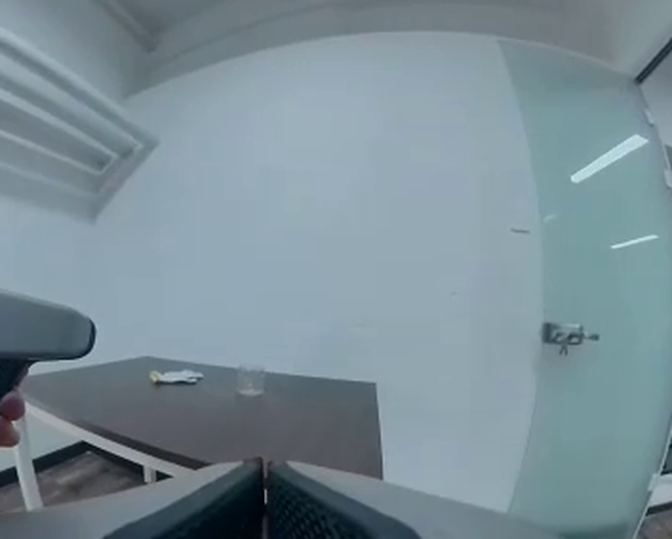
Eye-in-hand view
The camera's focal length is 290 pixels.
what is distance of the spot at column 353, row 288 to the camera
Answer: About 1.36 metres
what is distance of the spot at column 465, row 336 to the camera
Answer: About 1.27 metres
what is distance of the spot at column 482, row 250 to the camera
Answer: About 1.32 metres
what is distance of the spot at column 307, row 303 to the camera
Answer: About 1.37 metres
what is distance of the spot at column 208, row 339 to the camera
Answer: About 1.40 metres
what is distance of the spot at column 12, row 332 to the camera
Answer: About 0.07 metres
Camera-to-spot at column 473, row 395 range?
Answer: About 1.22 metres
